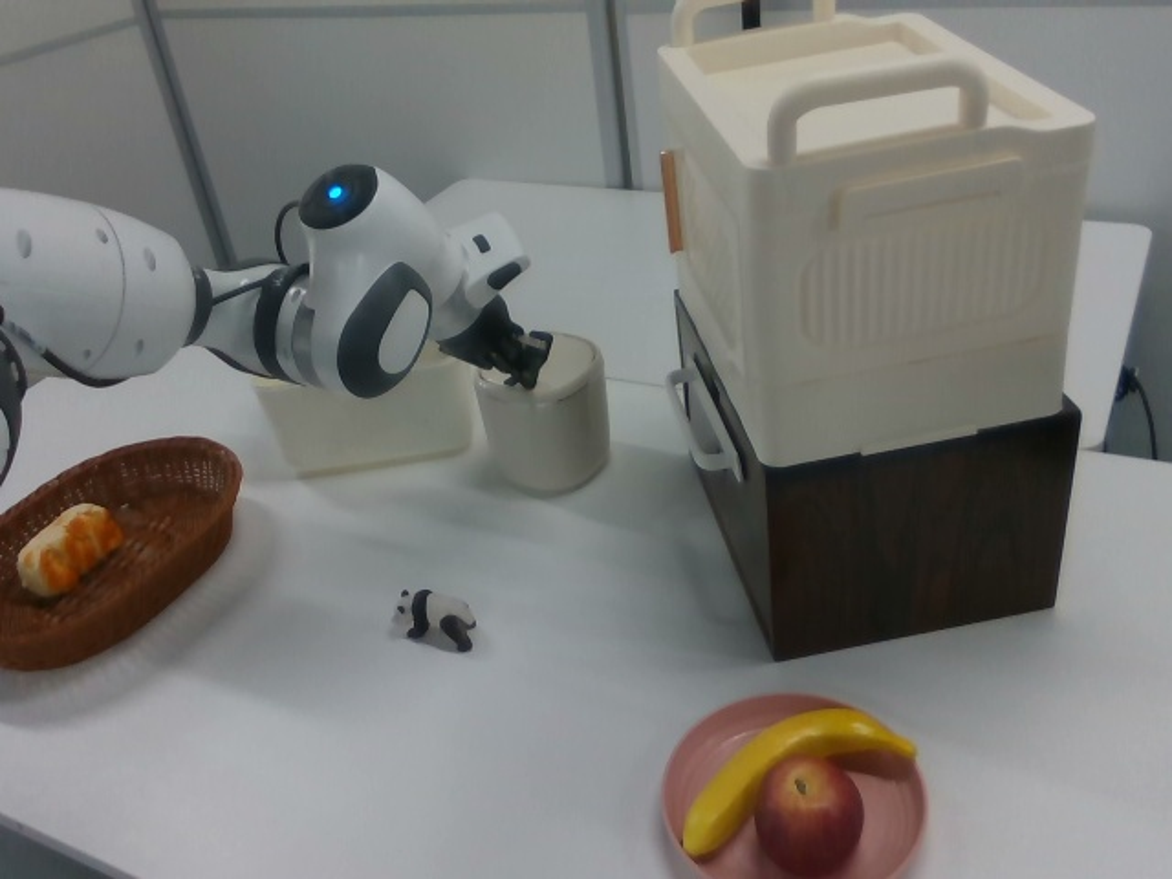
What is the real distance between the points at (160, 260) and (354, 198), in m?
0.206
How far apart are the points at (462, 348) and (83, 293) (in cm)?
42.9
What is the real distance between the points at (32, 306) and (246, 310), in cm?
29.0
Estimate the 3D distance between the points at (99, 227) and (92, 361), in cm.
8.0
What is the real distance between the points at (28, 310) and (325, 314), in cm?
27.2
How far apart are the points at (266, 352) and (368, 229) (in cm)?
13.6
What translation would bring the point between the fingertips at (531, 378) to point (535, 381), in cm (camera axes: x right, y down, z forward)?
0.5, 0.5, -1.6
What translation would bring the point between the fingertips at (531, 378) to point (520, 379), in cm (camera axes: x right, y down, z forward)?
-1.0, 0.3, -2.1
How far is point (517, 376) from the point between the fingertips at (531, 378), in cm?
3.3
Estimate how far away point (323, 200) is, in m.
0.868
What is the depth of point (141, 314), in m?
0.670
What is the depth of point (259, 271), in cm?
92.2
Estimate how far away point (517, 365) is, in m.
1.115
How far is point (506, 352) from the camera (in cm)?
108.2
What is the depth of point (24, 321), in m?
0.615
